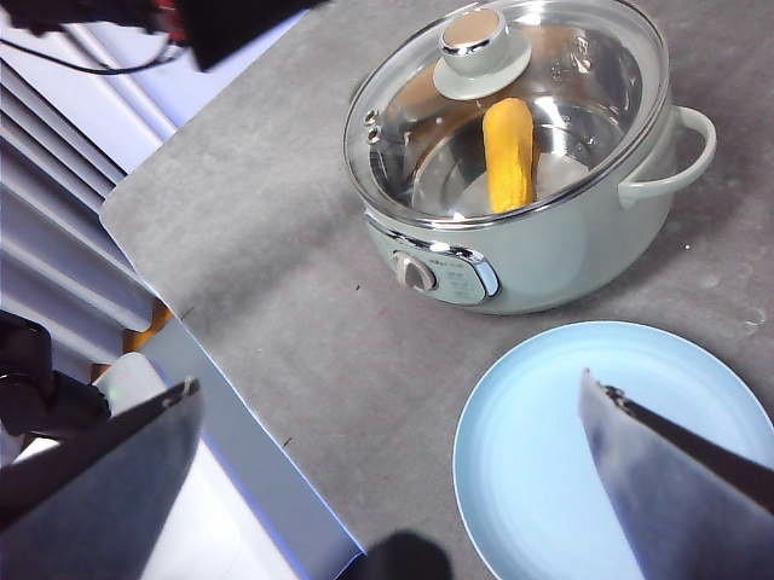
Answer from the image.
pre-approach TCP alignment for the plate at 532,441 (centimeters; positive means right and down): [9.9, 17.4]
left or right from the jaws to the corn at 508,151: right
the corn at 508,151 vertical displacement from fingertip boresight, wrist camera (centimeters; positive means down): -1.6
